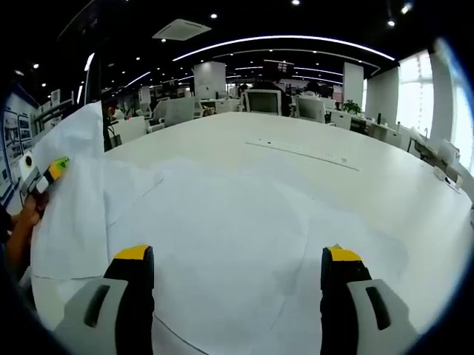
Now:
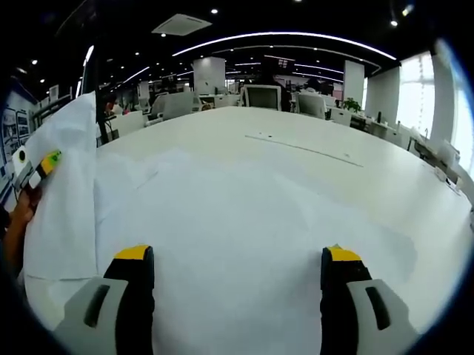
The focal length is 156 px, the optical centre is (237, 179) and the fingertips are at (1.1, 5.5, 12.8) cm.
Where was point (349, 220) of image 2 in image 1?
[344, 224]
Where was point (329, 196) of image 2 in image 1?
[325, 200]
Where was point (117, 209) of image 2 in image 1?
[124, 214]
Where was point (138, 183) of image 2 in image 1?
[143, 189]
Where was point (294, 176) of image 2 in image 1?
[292, 181]
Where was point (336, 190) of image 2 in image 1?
[333, 194]
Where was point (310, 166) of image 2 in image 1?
[308, 171]
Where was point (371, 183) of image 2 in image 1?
[368, 186]
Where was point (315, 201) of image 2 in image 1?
[312, 205]
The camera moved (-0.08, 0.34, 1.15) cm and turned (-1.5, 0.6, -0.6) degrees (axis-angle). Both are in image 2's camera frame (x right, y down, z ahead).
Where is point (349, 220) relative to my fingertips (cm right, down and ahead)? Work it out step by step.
Match in image 1: (344, 224)
Lens distortion: too large to triangulate
Depth ≈ 13.7 cm
Right of the camera ≈ 12.5 cm
Down from the camera ≈ 4.6 cm
Offset = (right, down, depth) - fingertips = (12.5, 4.6, 13.7) - (1.1, 5.5, 12.8) = (11.4, -0.9, 0.9) cm
Between the fingers? no
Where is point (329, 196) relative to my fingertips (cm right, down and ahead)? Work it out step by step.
Match in image 1: (325, 200)
Lens distortion: too large to triangulate
Depth ≈ 17.6 cm
Right of the camera ≈ 11.9 cm
Down from the camera ≈ 2.2 cm
Offset = (right, down, depth) - fingertips = (11.9, 2.2, 17.6) - (1.1, 5.5, 12.8) = (10.8, -3.3, 4.8) cm
Between the fingers? no
